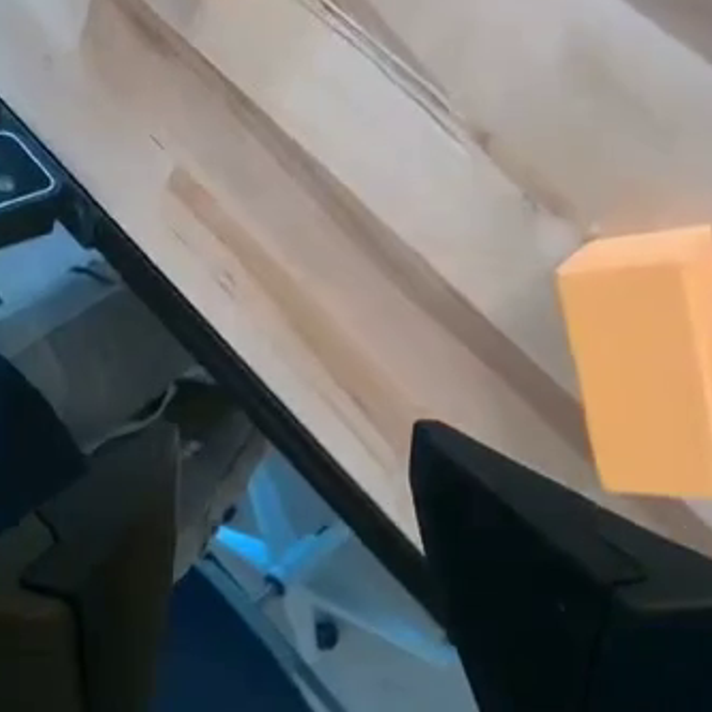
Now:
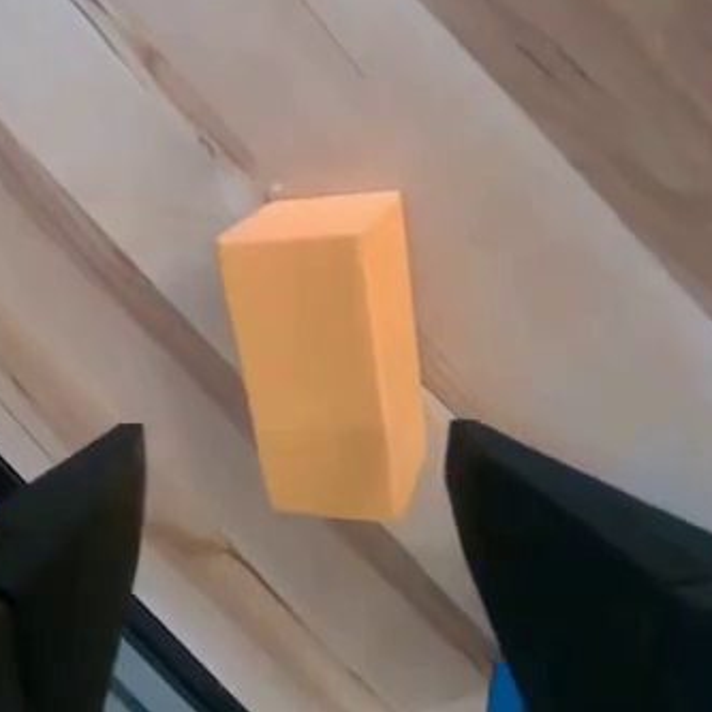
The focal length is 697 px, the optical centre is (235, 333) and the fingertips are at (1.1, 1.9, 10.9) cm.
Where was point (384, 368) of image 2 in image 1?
[709, 368]
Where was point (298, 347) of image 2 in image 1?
[629, 353]
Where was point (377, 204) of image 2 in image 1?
[693, 236]
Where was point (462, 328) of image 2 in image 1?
out of view
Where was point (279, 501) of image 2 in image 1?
[609, 485]
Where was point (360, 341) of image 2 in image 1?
[687, 345]
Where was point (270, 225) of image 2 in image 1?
[600, 257]
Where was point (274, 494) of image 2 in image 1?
[605, 481]
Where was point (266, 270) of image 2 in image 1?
[601, 293]
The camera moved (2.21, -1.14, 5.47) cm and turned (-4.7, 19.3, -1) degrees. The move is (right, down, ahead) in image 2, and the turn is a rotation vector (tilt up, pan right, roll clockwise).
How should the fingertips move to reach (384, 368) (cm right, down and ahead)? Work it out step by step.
In image 1: (709, 368)
Lens distortion: small
With the camera's turn undone = (709, 368) rotated by (4.7, -19.3, 1) degrees = (420, 315)
Parallax in y = 315 − 368 = -53 px
Pixels from centre = 315 − 333 = -18 px
Depth = (focal length × move down − pixels from centre × move ahead) ÷ parallax = (697 × (-1.14) − (-18) × 5.47) ÷ (-53) = (-794.58 − (-98.46)) ÷ (-53) = -696.12 ÷ (-53) = 13.1 cm
Right of the camera = (x − centre x) × depth ÷ focal length = (384 − 235) × 13.1 ÷ 697 = 2.8 cm
Down from the camera = (y − centre y) × depth ÷ focal length = (368 − 333) × 13.1 ÷ 697 = 0.7 cm
Offset = (right, down, depth) − fingertips = (2.8, 0.7, 13.1) − (1.1, 1.9, 10.9) = (1.7, -1.2, 2.2) cm
Between the fingers? no
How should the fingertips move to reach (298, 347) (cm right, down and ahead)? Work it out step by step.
In image 1: (629, 353)
Lens distortion: small
With the camera's turn undone = (629, 353) rotated by (4.7, -19.3, 1) degrees = (360, 300)
Parallax in x = 360 − 298 = 62 px
Pixels from centre = 360 − 235 = 125 px
Depth = (focal length × move right − pixels from centre × move ahead) ÷ parallax = (697 × 2.21 − 125 × 5.47) ÷ 62 = (1540.37 − 683.75) ÷ 62 = 856.62 ÷ 62 = 13.8 cm
Right of the camera = (x − centre x) × depth ÷ focal length = (298 − 235) × 13.8 ÷ 697 = 1.2 cm
Down from the camera = (y − centre y) × depth ÷ focal length = (347 − 333) × 13.8 ÷ 697 = 0.3 cm
Offset = (right, down, depth) − fingertips = (1.2, 0.3, 13.8) − (1.1, 1.9, 10.9) = (0.1, -1.6, 2.9) cm
Between the fingers? no
